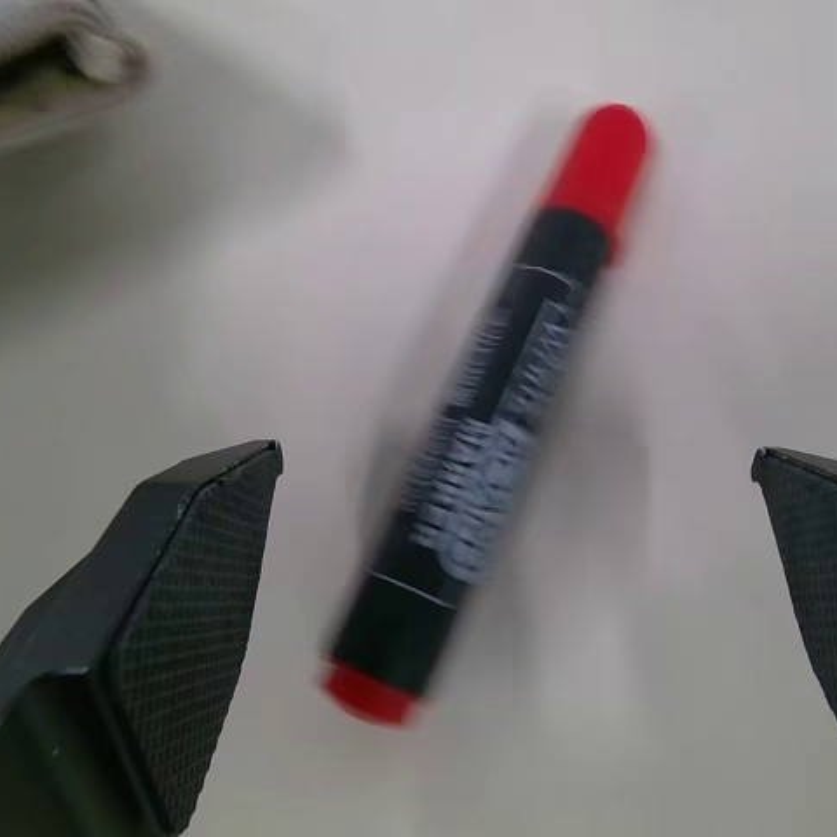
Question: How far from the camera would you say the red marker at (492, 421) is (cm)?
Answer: 11.4

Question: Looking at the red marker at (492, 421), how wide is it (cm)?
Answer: 1.7

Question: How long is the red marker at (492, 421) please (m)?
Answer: 0.119

